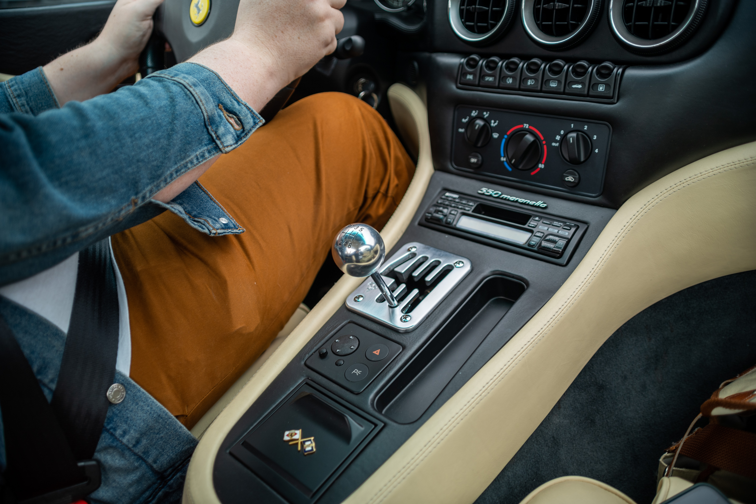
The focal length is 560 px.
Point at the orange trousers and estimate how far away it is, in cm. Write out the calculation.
Pixel: (260, 263)
Edge pixels: (135, 381), (371, 109)
Span in the image = sqrt((371 - 135)^2 + (381 - 109)^2) = 360 px
Physical span ≈ 40.4 cm
Distance from the camera = focal length * physical span / span in the image = 560 * 40.4 / 360 = 62.8 cm
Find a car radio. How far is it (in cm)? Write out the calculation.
Pixel: (505, 225)
Edge pixels: (428, 207), (577, 242)
Span in the image = sqrt((577 - 428)^2 + (242 - 207)^2) = 153 px
Physical span ≈ 19.8 cm
Distance from the camera = focal length * physical span / span in the image = 560 * 19.8 / 153 = 72.5 cm
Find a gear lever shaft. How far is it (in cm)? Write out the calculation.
Pixel: (362, 255)
Edge pixels: (344, 228), (395, 307)
Span in the image = sqrt((395 - 344)^2 + (307 - 228)^2) = 94 px
Physical span ≈ 9.2 cm
Distance from the camera = focal length * physical span / span in the image = 560 * 9.2 / 94 = 54.8 cm
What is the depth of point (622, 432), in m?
0.755
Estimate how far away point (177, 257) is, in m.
0.569
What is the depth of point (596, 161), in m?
0.684
